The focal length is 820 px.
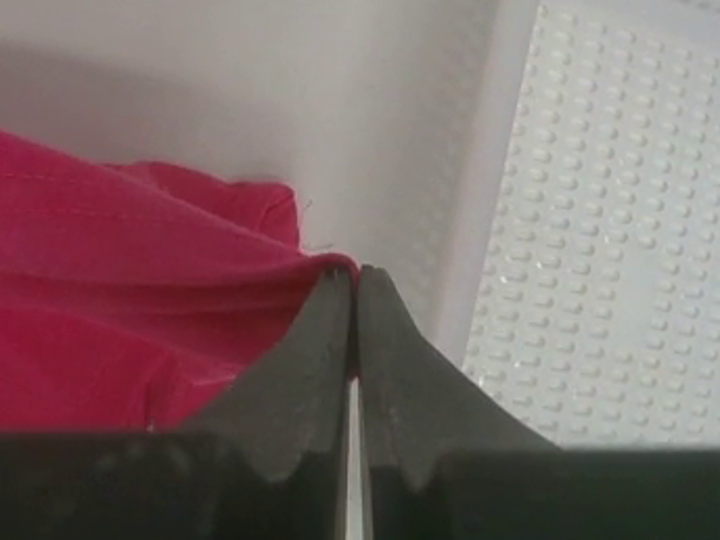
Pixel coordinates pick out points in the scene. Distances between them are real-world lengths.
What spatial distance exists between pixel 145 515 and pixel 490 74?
25.9cm

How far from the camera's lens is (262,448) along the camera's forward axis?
0.08 metres

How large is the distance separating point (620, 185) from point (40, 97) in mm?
273

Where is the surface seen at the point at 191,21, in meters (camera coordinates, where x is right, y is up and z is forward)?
(-0.074, 0.109, 0.351)

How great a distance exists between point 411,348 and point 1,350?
0.28 metres

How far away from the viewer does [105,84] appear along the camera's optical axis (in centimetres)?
34.5

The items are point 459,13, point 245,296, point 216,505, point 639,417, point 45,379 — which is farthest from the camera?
point 639,417

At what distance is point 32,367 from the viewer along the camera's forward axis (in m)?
0.34

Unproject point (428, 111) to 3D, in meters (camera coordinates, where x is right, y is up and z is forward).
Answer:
(0.032, 0.074, 0.378)

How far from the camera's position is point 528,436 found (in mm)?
81

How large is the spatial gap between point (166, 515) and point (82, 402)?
32.8cm

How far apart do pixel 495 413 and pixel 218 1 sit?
0.31 m

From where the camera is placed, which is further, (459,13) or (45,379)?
(459,13)

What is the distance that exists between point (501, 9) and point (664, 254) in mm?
190

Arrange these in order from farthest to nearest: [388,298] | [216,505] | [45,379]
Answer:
1. [45,379]
2. [388,298]
3. [216,505]

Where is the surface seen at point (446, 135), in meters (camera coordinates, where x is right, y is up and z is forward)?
(0.041, 0.064, 0.381)

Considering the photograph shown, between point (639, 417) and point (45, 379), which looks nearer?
point (45, 379)

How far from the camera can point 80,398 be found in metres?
0.34

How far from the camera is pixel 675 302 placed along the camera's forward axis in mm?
415

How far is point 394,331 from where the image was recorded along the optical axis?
0.11m

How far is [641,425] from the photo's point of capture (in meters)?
0.42

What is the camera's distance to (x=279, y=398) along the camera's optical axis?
91 millimetres

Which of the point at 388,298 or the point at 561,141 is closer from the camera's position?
the point at 388,298
